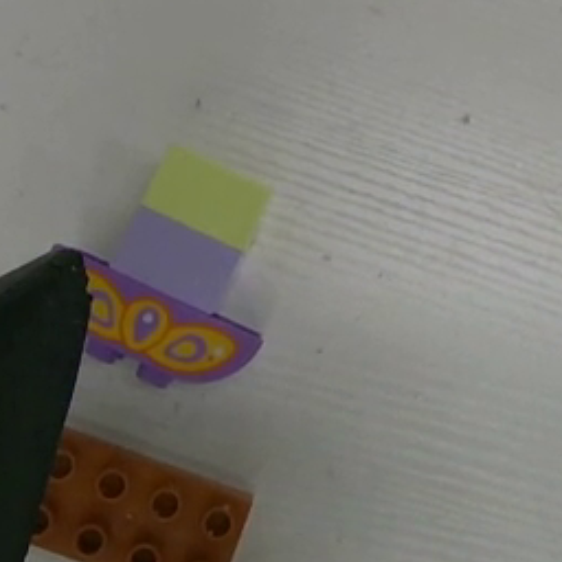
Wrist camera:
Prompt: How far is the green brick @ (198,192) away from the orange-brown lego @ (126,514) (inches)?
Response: 3.7 in

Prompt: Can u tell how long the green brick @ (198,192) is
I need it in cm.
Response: 3.1 cm.

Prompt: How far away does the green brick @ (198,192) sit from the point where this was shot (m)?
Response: Approximately 0.243 m.

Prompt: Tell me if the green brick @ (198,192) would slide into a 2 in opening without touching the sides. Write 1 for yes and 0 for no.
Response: 1

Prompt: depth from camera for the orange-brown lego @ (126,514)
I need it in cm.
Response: The depth is 24.5 cm.

